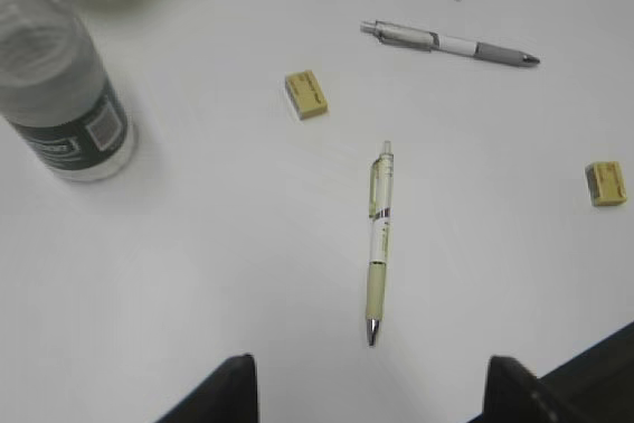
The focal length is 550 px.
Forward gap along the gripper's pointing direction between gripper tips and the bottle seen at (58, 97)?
0.186 meters
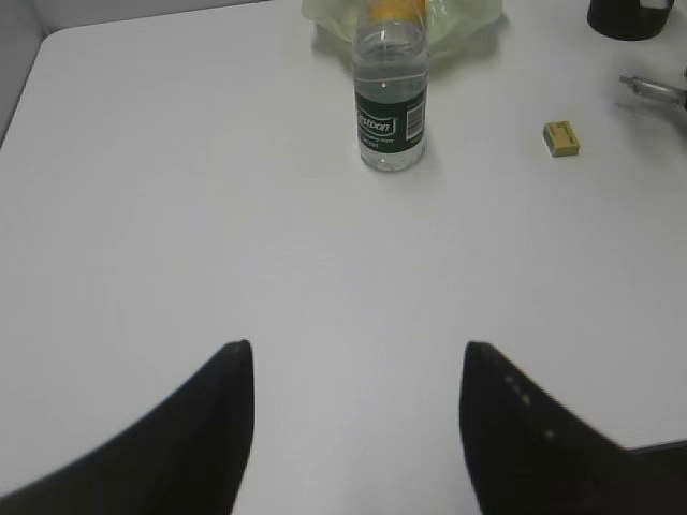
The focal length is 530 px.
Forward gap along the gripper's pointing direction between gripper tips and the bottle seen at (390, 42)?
0.303 meters
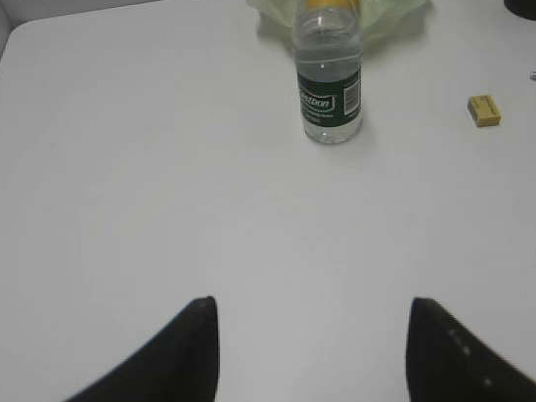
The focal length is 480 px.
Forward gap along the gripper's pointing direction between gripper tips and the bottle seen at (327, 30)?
0.307 meters
